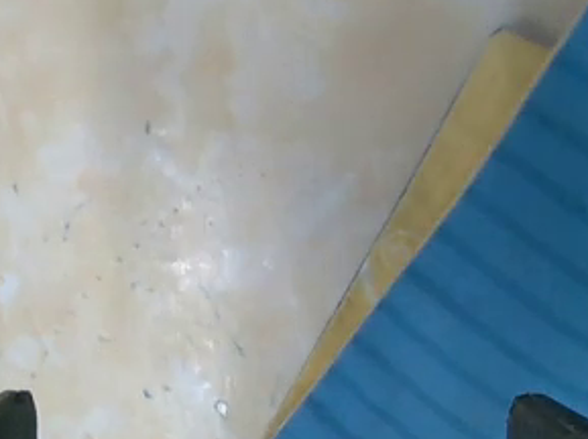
Operator: is the camera less than 190 mm away from the spot at pixel x=86, y=344
Reply YES or NO.
Robot: NO
Operator: Using depth, how far is the spot at pixel x=289, y=145 from the spot at pixel x=458, y=305 (millimeters)? A rough figure will do. Leave out the unit.
Robot: 61
Operator: Please report the distance between the lens and the spot at pixel x=182, y=236. Give it in millimeters. A rough figure will do. Leave out the unit.
Robot: 229
Operator: Does the spot at pixel x=458, y=305 lie farther from the camera than the spot at pixel x=245, y=316? Reply YES or NO.
Robot: NO
Operator: How far is the spot at pixel x=464, y=155 from where the picture was taken (millimeters)? A rough figure will do. Leave out the unit.
Robot: 189
Operator: Estimate depth: the spot at pixel x=245, y=68. Give it in millimeters. A rough figure will do. Leave out the unit.
Robot: 211
